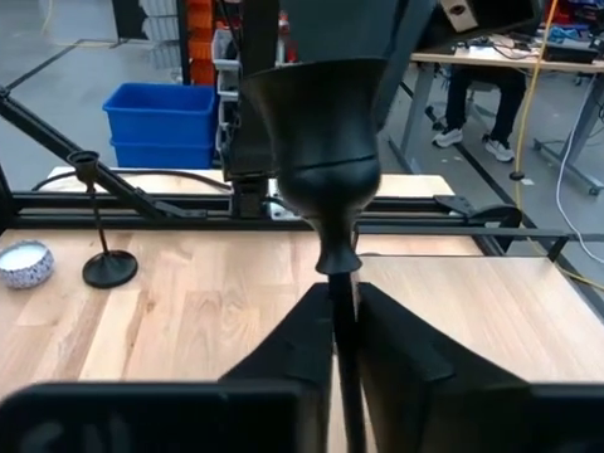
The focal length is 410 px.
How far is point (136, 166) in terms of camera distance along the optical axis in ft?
7.664

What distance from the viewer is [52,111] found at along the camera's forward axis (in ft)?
9.952

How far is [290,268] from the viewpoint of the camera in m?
0.578

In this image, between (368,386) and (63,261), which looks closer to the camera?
(368,386)

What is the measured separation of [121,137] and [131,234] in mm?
1844

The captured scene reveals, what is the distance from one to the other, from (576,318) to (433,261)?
0.405ft

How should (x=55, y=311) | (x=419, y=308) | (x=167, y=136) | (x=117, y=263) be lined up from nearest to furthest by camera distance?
1. (x=419, y=308)
2. (x=55, y=311)
3. (x=117, y=263)
4. (x=167, y=136)

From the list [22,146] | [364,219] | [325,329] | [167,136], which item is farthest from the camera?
[22,146]

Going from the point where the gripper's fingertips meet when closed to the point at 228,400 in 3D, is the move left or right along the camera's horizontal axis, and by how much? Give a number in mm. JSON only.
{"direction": "left", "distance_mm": 17}

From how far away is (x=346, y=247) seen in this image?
0.098 metres

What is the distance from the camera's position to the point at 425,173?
271.2 cm

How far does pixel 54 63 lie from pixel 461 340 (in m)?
4.788

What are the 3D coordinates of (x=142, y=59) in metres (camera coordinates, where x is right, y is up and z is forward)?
(-1.661, 1.741, 4.223)

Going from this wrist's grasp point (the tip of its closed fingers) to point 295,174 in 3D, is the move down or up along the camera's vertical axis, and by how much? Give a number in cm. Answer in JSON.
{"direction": "up", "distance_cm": 3.1}

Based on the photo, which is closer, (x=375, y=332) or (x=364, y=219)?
(x=375, y=332)

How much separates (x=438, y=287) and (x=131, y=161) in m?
2.290

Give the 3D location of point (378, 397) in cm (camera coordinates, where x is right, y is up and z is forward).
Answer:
(1.5, -3.4, 8.0)

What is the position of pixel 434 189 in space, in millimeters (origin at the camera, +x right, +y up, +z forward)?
(260, 72, 793)

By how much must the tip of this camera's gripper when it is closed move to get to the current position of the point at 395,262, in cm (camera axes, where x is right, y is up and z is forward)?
(7.7, -1.4, 26.8)

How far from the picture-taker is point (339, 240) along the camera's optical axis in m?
0.095

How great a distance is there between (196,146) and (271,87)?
2302 millimetres

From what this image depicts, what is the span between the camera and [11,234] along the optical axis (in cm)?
58.9

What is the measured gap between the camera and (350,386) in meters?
0.104

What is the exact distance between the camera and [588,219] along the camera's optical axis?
7.958 feet

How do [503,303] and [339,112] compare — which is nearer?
[339,112]

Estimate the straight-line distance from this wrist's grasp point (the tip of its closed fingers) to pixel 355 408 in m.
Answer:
0.029

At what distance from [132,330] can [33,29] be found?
19.312 feet
